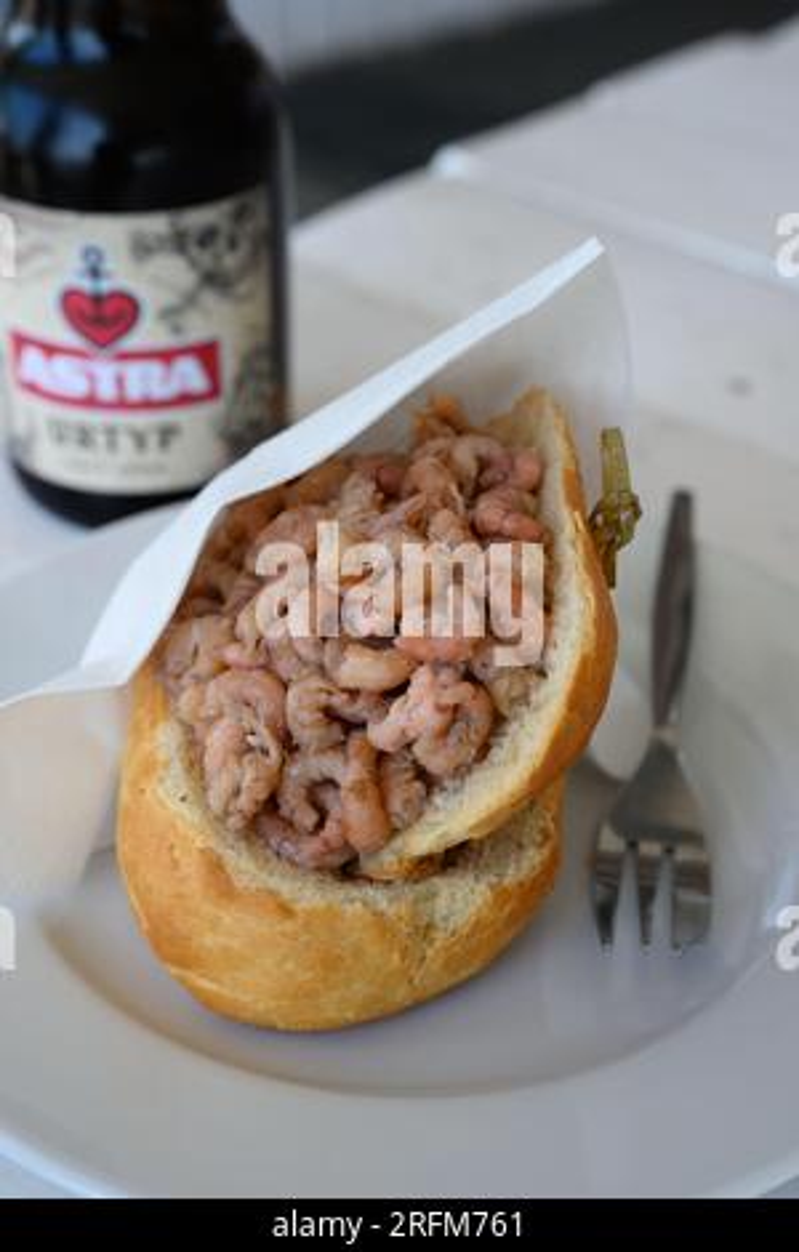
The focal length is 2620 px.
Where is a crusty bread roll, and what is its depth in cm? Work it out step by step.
Position in the image: (422, 867)
Edges: (198, 994), (608, 611)
Span in pixels = √((608 - 198)² + (994 - 611)²) = 561 px
True span ≈ 10.8 cm
Depth = focal length · true span / span in pixels = 2620 · 10.8 / 561 = 50.4 cm
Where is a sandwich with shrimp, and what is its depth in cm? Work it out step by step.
Position in the image: (368, 723)
Edges: (230, 1016), (528, 392)
Span in pixels = √((528 - 230)² + (1016 - 392)²) = 692 px
True span ≈ 13.3 cm
Depth = focal length · true span / span in pixels = 2620 · 13.3 / 692 = 50.4 cm
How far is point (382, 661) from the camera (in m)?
0.496
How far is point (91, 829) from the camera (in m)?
0.543
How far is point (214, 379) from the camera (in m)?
0.642
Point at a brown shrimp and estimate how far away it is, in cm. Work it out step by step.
Position in the image: (363, 797)
Edges: (358, 733), (368, 851)
Span in pixels = √((368 - 358)² + (851 - 733)²) = 118 px
True span ≈ 2.2 cm
Depth = focal length · true span / span in pixels = 2620 · 2.2 / 118 = 48.8 cm
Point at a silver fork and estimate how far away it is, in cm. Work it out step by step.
Position in the image: (661, 773)
Edges: (645, 944), (683, 491)
Span in pixels = √((683 - 645)² + (944 - 491)²) = 455 px
True span ≈ 9.7 cm
Depth = focal length · true span / span in pixels = 2620 · 9.7 / 455 = 55.9 cm
